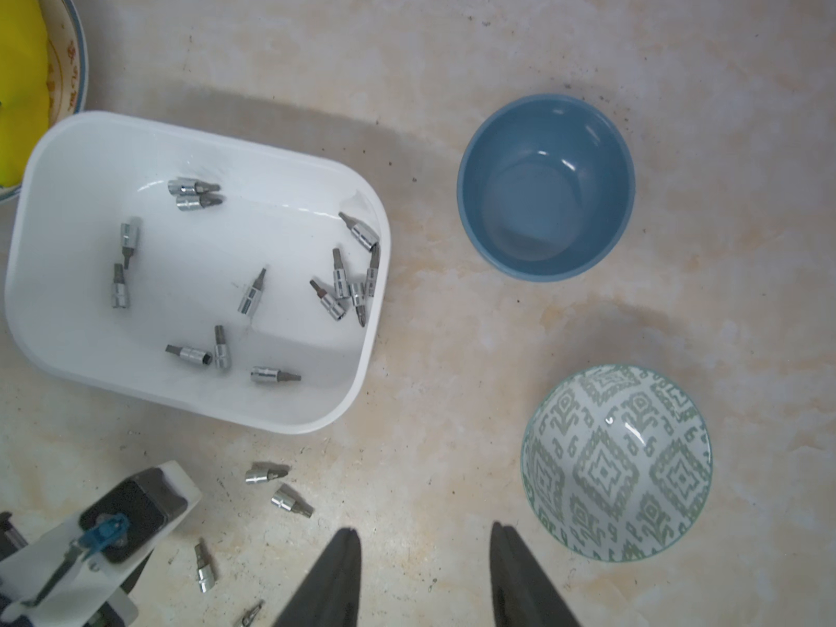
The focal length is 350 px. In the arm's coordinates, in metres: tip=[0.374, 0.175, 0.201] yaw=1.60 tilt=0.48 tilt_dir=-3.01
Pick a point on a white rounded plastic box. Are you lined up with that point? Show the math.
White rounded plastic box: at (73, 162)
Going straight down, the gripper lands at: (441, 399)
Offset right in the image ≈ -0.249 m
Offset up in the image ≈ 0.155 m
Image right, in the arm's axes = (cos(yaw), sin(yaw)) = (cos(1.60), sin(1.60)) = (-0.029, 1.000)
Image up, in the arm's axes = (-sin(yaw), cos(yaw)) = (-1.000, -0.029)
Move = offset right × image right + offset up × image up = -0.249 × (-0.029, 1.000) + 0.155 × (-1.000, -0.029) = (-0.148, -0.253) m
New position = tip + move = (0.374, 0.175) + (-0.148, -0.253) = (0.226, -0.078) m
Distance to move = √((-0.148)² + (-0.253)²) = 0.293 m
Lined up (within 0.02 m)? 0.293 ≥ 0.02, so no
